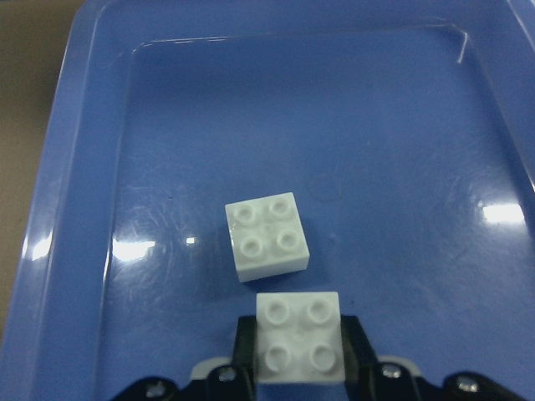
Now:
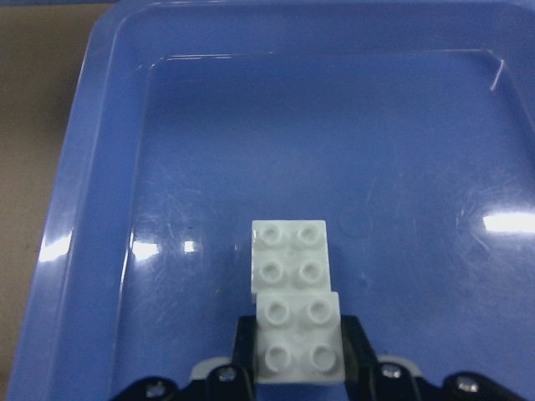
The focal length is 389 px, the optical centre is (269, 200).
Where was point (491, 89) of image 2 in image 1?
[458, 62]
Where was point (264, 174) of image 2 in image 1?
[240, 147]
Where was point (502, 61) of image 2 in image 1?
[466, 34]
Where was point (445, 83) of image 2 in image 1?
[414, 56]
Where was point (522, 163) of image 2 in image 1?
[485, 128]
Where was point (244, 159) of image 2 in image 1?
[221, 134]
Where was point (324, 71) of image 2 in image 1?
[297, 50]
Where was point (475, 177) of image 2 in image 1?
[440, 143]
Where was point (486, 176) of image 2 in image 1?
[451, 142]
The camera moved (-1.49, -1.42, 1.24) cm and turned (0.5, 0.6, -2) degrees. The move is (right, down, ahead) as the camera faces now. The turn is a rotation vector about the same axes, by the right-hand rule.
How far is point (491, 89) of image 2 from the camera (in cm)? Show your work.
In image 1: (458, 62)
Lens distortion: small
Without the rotation = (458, 62) rotated by (-0.5, -0.6, 2) degrees = (457, 73)
Disparity in x = 457 − 491 = -34 px
Pixels from centre = 457 − 269 = 188 px
Depth = (focal length × move right − pixels from centre × move ahead) ÷ disparity = (389 × (-1.49) − 188 × 1.24) ÷ (-34) = (-579.61 − 233.12) ÷ (-34) = -812.73 ÷ (-34) = 23.9 cm
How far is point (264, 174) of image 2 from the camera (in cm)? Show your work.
In image 1: (240, 147)
Lens distortion: small
Without the rotation = (240, 147) rotated by (-0.5, -0.6, 2) degrees = (238, 149)
Disparity in x = 238 − 264 = -26 px
Pixels from centre = 238 − 269 = -31 px
Depth = (focal length × move right − pixels from centre × move ahead) ÷ disparity = (389 × (-1.49) − (-31) × 1.24) ÷ (-26) = (-579.61 − (-38.44)) ÷ (-26) = -541.17 ÷ (-26) = 20.8 cm
